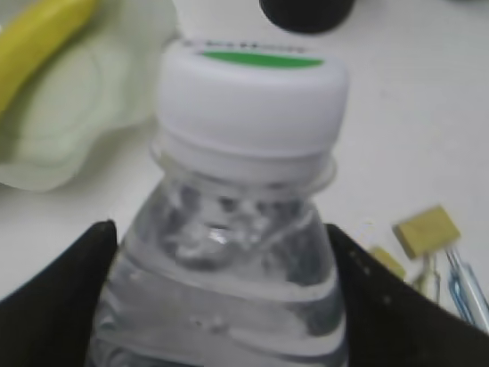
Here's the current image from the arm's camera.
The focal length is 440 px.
Turned upside down by a half turn, would the image show the yellowish eraser at (428, 232) in its left half? Answer in JSON.
Answer: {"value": "yes"}
A stop to keep the yellowish eraser at (428, 232) from being dragged toward the gripper should go on which side of the yellowish eraser at (428, 232), left or right, in the camera's view? Answer in JSON.
Answer: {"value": "left"}
